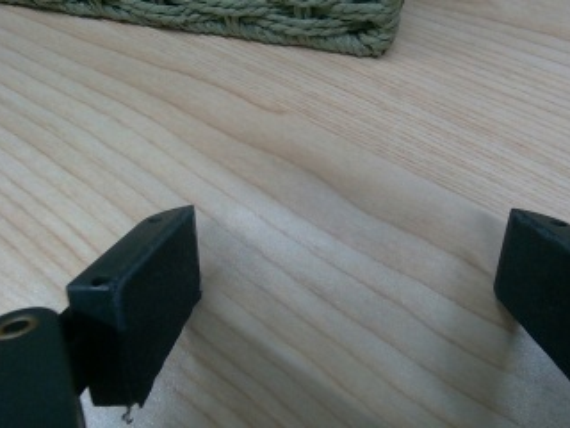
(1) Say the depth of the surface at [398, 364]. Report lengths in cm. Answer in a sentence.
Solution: The z-distance from the camera to the surface at [398, 364] is 9 cm.
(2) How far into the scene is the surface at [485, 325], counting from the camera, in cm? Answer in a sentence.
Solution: The distance between the lens and the surface at [485, 325] is 9 cm.
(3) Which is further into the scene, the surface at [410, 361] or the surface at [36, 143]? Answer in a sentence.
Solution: In this photo, of the surface at [410, 361] and the surface at [36, 143], the more distant one is the surface at [36, 143].
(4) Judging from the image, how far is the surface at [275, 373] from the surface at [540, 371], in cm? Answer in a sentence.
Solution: The segment joining the surface at [275, 373] and the surface at [540, 371] has a length of 6 cm.
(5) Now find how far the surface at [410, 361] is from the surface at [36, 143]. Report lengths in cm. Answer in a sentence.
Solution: The segment joining the surface at [36, 143] and the surface at [410, 361] has a length of 13 cm.
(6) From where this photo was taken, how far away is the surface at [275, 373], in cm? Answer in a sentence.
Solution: Measured from the camera, the surface at [275, 373] is 9 cm away.
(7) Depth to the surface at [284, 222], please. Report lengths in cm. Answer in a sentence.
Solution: The z-distance from the camera to the surface at [284, 222] is 11 cm.
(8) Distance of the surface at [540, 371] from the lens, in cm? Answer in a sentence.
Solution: The camera is separated from the surface at [540, 371] by 9 cm.
